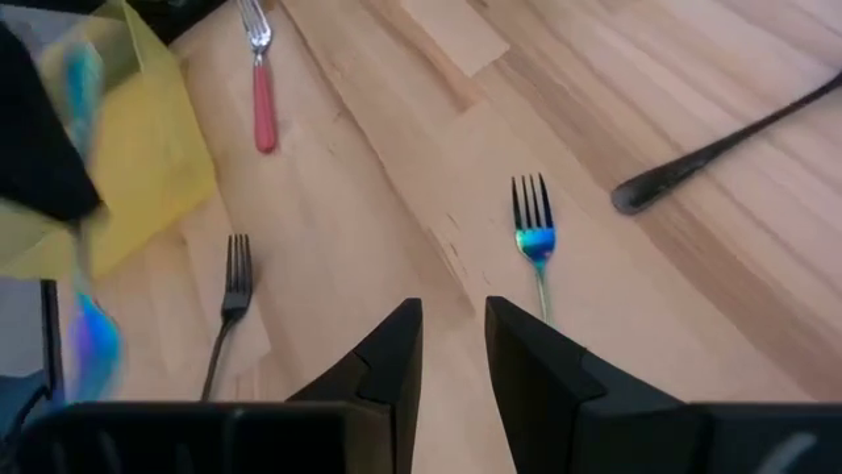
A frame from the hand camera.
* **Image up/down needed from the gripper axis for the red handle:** up
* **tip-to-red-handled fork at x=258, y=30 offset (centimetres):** left 17.9, up 10.4, forward 39.8
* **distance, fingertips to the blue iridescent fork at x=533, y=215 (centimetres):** 18.5
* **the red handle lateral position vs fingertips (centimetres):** left 15.5
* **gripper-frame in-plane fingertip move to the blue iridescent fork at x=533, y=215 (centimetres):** right 6.4, down 2.7
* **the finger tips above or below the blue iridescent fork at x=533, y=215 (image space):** below
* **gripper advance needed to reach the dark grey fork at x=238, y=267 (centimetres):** 21.0
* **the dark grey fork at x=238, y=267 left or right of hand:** left
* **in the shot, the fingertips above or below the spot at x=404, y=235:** below
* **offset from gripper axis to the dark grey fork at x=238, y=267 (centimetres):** left 15.2, down 8.3
